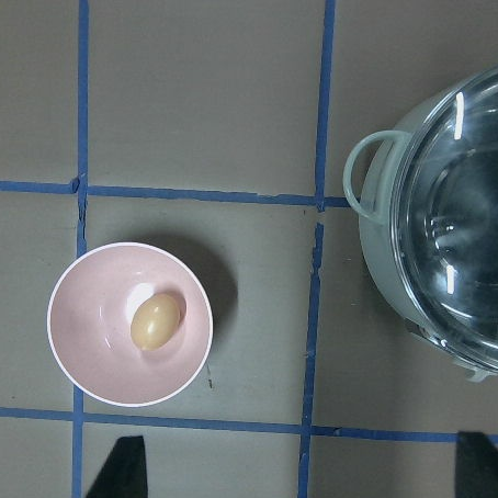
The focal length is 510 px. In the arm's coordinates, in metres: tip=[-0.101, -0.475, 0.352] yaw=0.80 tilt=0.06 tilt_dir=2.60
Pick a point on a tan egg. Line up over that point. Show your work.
Tan egg: at (156, 320)
Going straight down, the gripper lands at: (277, 303)
Gap right in the picture: about -0.118 m
Gap up in the picture: about -0.010 m
Picture right, in the arm's axes = (cos(yaw), sin(yaw)) = (cos(0.80), sin(0.80)) = (0.697, 0.717)
Picture up, in the arm's axes = (-sin(yaw), cos(yaw)) = (-0.717, 0.697)
Move = gap right * picture right + gap up * picture up = -0.118 * (0.697, 0.717) + (-0.010) * (-0.717, 0.697) = (-0.075, -0.092) m
New position = tip + move = (-0.101, -0.475) + (-0.075, -0.092) = (-0.176, -0.567) m
Length of the move = sqrt((-0.075)^2 + (-0.092)^2) = 0.119 m
Lined up before moving (within 0.02 m)? 0.119 >= 0.02, so no
